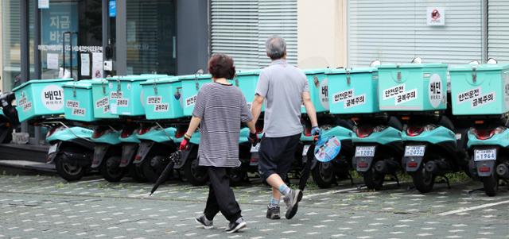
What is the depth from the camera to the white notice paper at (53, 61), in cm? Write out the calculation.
Opposite edges: (52, 53), (52, 69)
True span across the view ≈ 26.9 cm
Span in the image = 69 - 53 = 16 px
Focal length ≈ 1140 px
Depth = focal length * true span / span in the image = 1140 * 26.9 / 16 = 1916.6 cm
